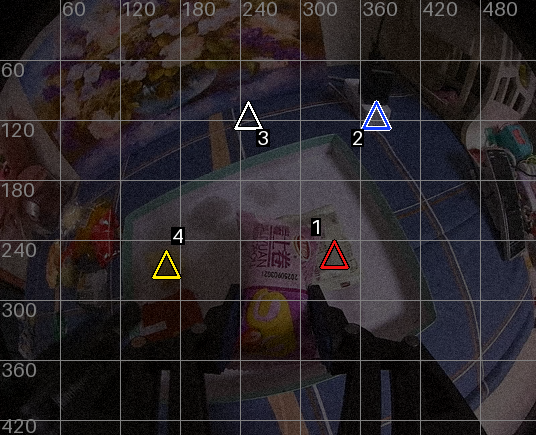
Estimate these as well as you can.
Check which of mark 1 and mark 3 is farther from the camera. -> Mark 3
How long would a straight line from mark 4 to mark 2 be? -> 34.4cm
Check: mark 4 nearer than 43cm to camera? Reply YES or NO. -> YES
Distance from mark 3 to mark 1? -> 27.3cm
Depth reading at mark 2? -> 24.6cm
